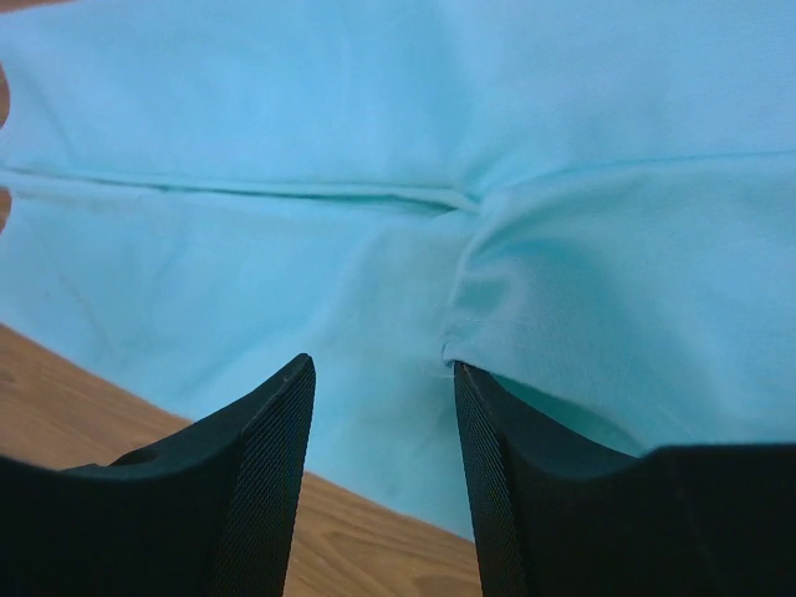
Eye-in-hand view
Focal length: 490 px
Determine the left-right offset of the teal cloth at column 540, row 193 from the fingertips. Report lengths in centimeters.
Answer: 4.6 centimeters right.
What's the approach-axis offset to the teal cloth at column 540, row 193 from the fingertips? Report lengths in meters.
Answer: 0.031 meters.
